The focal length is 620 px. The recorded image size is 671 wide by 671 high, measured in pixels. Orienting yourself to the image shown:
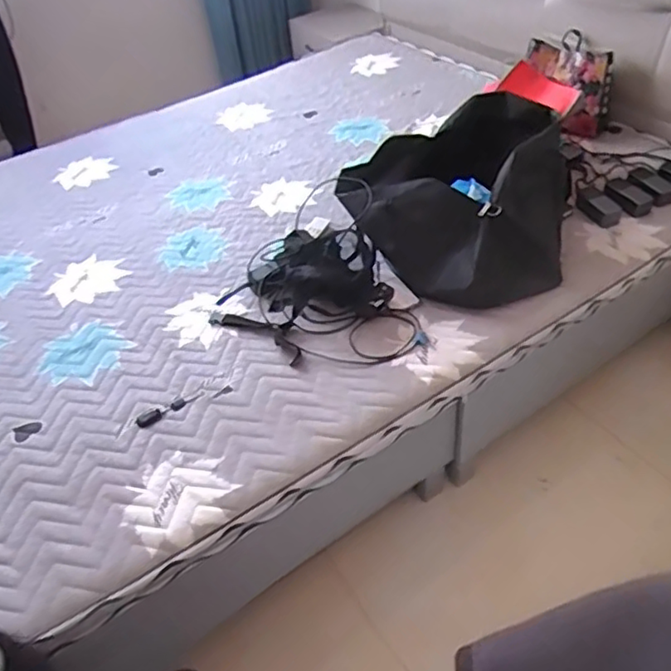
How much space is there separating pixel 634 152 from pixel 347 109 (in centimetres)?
104.8

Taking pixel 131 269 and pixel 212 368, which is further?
pixel 131 269

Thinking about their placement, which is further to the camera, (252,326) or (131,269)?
(131,269)

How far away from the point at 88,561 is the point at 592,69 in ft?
6.02

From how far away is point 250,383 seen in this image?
1353mm

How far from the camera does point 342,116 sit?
232.5 cm

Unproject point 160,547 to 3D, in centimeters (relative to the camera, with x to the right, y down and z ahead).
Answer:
(-30.3, 36.5, 109.1)

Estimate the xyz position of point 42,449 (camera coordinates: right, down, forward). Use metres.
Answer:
(-0.591, 0.230, 1.261)

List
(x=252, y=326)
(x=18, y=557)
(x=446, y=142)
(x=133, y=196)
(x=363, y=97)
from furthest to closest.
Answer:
(x=363, y=97), (x=133, y=196), (x=446, y=142), (x=252, y=326), (x=18, y=557)

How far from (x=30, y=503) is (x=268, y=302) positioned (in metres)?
0.67

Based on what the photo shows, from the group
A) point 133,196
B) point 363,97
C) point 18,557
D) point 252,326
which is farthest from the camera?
point 363,97

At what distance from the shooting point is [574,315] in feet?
4.67

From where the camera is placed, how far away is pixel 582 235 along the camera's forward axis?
1.62 metres

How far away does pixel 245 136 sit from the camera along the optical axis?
7.341 ft

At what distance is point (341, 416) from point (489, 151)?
86.9 centimetres

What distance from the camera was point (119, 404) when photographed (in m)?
1.34

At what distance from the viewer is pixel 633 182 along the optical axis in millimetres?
1705

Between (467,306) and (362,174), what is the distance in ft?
1.47

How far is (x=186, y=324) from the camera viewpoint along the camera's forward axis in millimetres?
1500

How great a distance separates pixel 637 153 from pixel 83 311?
5.292 ft

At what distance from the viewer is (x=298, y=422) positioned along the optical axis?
4.147 feet

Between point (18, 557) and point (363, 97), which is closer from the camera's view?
point (18, 557)

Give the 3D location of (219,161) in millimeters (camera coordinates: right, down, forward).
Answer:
(-391, -587, 2070)
